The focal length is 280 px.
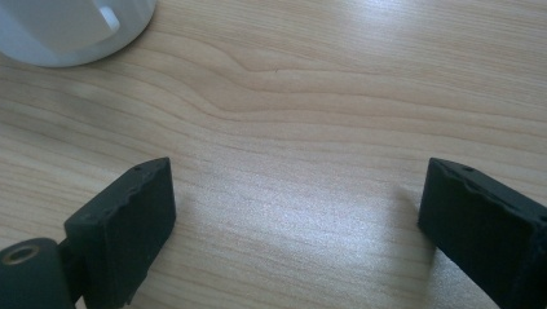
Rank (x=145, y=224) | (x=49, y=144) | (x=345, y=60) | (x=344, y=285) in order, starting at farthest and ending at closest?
(x=345, y=60) → (x=49, y=144) → (x=344, y=285) → (x=145, y=224)

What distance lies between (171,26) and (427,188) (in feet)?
0.462

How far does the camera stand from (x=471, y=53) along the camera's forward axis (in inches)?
5.44

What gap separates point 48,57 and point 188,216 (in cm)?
9.7

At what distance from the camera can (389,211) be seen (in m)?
0.103

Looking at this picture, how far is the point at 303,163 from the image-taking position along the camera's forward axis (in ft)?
0.366

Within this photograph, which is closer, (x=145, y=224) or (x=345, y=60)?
(x=145, y=224)

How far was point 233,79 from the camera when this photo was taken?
0.131 meters

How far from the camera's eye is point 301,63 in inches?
5.31

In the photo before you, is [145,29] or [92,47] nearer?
[92,47]

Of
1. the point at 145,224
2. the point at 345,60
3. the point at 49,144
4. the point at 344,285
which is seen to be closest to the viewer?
the point at 145,224

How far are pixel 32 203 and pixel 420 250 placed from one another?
142 mm

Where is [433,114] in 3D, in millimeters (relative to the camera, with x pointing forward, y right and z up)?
(122, 70, 17)

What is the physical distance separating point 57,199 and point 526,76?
0.209m

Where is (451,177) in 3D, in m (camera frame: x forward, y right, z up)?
(0.075, 0.048, -0.006)

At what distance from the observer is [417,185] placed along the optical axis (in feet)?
0.353

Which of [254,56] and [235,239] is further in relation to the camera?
[254,56]

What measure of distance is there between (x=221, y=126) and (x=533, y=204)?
0.101 m

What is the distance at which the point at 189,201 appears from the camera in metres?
0.105

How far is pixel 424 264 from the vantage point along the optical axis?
0.312 ft

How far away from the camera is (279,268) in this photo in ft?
0.309

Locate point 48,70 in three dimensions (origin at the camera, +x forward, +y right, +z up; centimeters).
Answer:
(13.2, -10.7, 4.0)

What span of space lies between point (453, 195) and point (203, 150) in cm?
8.7
